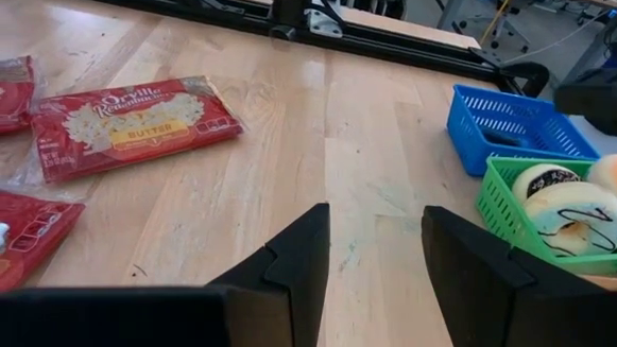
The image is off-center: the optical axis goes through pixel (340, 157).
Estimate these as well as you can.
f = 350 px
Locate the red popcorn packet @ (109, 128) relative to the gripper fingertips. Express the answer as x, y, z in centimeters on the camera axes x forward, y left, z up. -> [18.5, 21.0, 4.4]
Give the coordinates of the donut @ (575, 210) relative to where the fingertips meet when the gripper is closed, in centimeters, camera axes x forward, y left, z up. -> [16.4, -17.6, -2.3]
